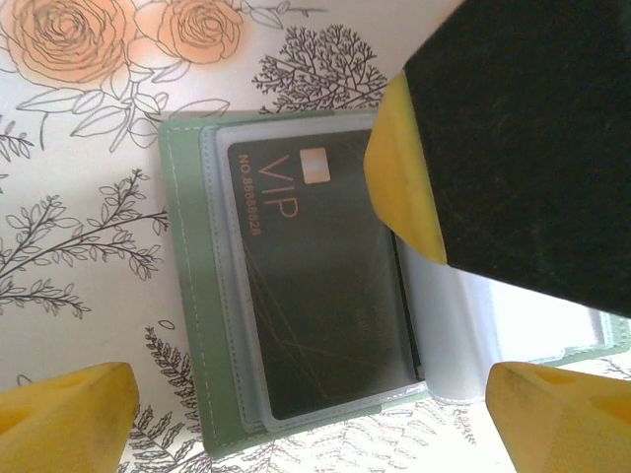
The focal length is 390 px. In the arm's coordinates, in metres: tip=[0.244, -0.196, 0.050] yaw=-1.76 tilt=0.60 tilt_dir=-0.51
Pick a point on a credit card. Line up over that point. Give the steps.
Credit card: at (336, 342)
Spot straight below the gripper: (308, 357)
Offset right in the picture ≈ 0.009 m
Offset up in the picture ≈ 0.004 m
Picture right, in the arm's axes = (cos(yaw), sin(yaw)) = (cos(-1.76), sin(-1.76)) = (-0.188, -0.982)
Picture up, in the arm's axes = (-sin(yaw), cos(yaw)) = (0.982, -0.188)
Move = offset right × picture right + offset up × picture up = 0.009 × (-0.188, -0.982) + 0.004 × (0.982, -0.188) = (0.002, -0.010) m
Target = tip + move = (0.244, -0.196) + (0.002, -0.010) = (0.246, -0.206) m
Length of the move = √(0.002² + (-0.010)²) = 0.010 m
Lined up before moving (within 0.02 m)? 0.010 < 0.02, so yes
